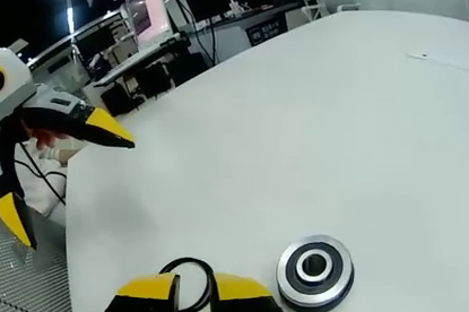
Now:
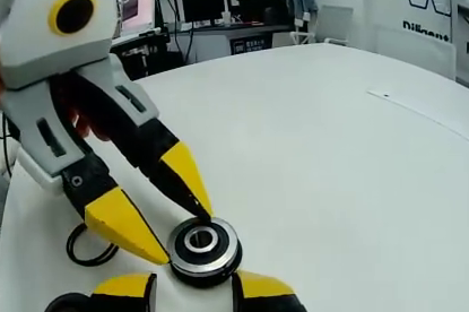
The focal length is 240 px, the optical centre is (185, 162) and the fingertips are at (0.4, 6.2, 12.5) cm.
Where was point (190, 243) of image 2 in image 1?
[303, 271]
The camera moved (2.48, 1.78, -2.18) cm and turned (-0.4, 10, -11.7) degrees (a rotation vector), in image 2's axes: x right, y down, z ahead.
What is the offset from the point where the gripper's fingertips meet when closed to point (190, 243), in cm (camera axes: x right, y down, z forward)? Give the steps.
Match in image 1: (303, 271)
Lens distortion: too large to triangulate
Estimated depth ~ 13.1 cm
Right of the camera ~ 0.3 cm
Down from the camera ~ 4.6 cm
Offset = (right, down, depth) - fingertips = (0.3, 4.6, 13.1) - (0.4, 6.2, 12.5) = (-0.1, -1.6, 0.6) cm
Would the fingertips close on that exact spot? maybe
